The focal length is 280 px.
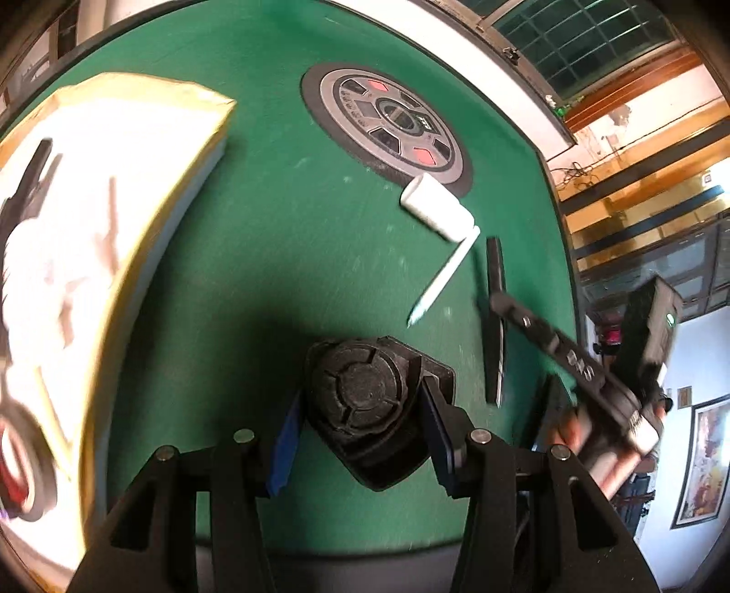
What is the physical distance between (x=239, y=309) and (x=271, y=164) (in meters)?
0.10

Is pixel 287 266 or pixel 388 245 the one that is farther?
pixel 388 245

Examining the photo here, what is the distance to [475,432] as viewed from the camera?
0.249 ft

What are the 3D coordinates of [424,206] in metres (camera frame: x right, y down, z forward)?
(0.045, -0.074, 0.191)

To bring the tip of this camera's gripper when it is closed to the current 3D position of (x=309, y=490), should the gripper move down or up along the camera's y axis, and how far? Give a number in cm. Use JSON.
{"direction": "down", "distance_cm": 6.0}

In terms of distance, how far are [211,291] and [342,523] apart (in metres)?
0.14

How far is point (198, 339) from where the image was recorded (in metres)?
0.12

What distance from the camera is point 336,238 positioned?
172 mm

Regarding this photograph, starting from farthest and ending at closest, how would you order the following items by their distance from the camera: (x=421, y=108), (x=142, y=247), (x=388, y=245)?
(x=421, y=108), (x=388, y=245), (x=142, y=247)

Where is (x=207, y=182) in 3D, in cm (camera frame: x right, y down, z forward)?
(-9.2, -7.5, 13.6)

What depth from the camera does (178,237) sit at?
0.12m

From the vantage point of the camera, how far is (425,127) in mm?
274

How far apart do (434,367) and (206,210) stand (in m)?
0.15

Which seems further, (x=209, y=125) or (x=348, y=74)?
(x=348, y=74)

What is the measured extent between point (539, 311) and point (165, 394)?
1.189 ft

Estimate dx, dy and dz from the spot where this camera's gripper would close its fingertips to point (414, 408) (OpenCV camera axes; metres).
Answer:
(0.021, 0.006, -0.022)

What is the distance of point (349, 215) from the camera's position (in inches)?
7.18

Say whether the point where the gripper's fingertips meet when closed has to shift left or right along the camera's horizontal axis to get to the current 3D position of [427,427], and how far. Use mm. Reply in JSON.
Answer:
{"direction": "right", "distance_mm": 24}

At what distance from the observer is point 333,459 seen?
0.13 metres

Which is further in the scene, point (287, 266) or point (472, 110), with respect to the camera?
point (472, 110)

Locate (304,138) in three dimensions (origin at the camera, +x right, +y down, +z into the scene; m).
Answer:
(-0.044, -0.128, 0.182)

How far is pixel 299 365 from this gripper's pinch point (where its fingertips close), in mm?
34

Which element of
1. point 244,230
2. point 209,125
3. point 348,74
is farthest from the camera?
point 348,74

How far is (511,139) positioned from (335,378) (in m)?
0.62

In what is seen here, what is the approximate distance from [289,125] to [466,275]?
0.19 metres

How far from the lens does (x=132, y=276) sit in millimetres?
78

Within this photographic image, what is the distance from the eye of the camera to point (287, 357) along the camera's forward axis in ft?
0.45
